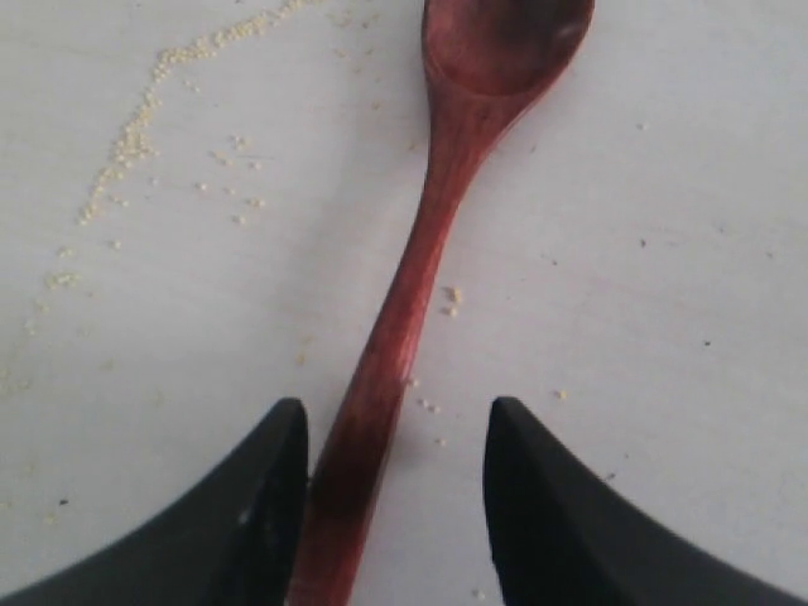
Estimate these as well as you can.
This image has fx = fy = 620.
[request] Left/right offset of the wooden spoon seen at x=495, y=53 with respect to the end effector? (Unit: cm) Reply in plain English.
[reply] The left/right displacement of the wooden spoon seen at x=495, y=53 relative to the tool tip is 2.5 cm right.
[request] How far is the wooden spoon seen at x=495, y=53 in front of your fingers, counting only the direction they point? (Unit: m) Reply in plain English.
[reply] Measured along the approach axis, the fingertips are short of the wooden spoon seen at x=495, y=53 by 0.067 m.
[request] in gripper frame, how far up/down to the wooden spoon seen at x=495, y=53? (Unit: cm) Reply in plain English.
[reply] For the arm to point straight at the wooden spoon seen at x=495, y=53, its up/down shift in the gripper frame is 7.0 cm up.
